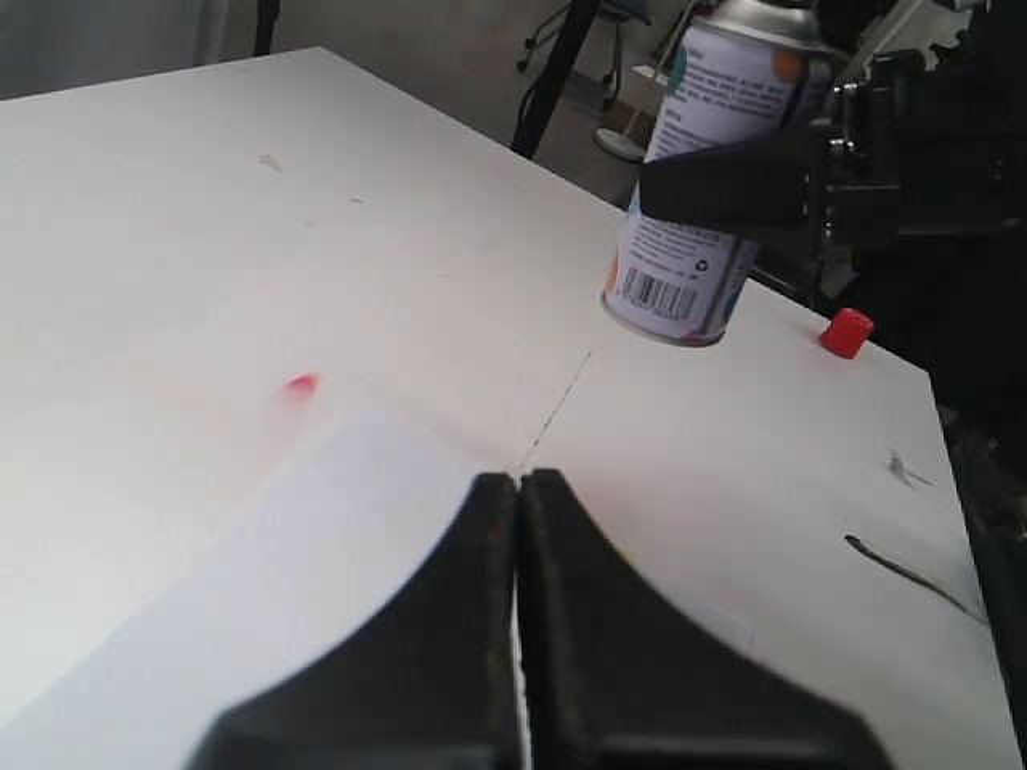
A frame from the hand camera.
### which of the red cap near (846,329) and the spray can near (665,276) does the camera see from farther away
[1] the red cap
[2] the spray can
[1] the red cap

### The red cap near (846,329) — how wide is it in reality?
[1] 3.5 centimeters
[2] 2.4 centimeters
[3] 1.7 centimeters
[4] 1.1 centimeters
[1] 3.5 centimeters

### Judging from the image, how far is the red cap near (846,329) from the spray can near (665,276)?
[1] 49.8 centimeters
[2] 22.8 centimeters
[1] 49.8 centimeters

